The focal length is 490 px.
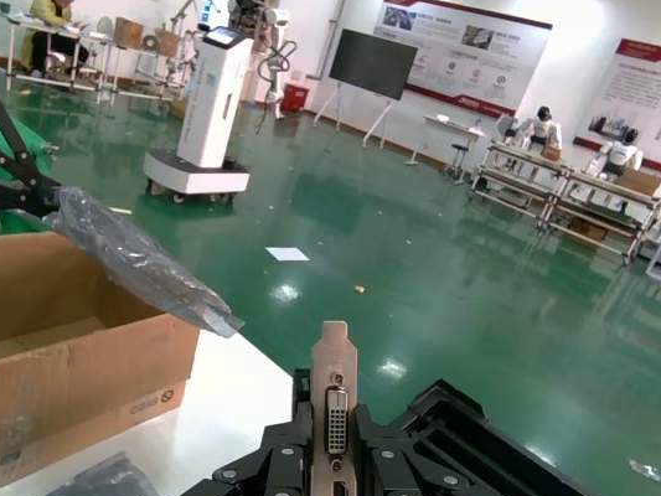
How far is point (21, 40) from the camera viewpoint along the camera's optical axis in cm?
508.7

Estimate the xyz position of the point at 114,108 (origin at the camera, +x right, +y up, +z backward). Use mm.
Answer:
(-2366, 1530, -5166)

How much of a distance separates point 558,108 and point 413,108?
193.2cm

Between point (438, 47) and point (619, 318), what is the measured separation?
4706 mm

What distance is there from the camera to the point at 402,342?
99.52 inches

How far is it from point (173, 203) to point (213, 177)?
0.335 m

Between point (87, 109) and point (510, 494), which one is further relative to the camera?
point (87, 109)

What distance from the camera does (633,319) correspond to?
400.9 cm

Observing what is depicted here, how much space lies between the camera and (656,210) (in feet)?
18.530

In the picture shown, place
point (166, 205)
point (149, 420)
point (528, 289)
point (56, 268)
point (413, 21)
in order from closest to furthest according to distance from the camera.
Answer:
point (149, 420) < point (56, 268) < point (166, 205) < point (528, 289) < point (413, 21)

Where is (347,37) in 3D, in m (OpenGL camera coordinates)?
(0.249, 3.069, -7.034)

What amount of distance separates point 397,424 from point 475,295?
10.031 feet

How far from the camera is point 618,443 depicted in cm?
234.1

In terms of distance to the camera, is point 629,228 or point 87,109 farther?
point 629,228

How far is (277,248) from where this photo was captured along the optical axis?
124.07 inches

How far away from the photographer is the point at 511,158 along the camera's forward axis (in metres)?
6.289

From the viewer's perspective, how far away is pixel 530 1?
6.521 m
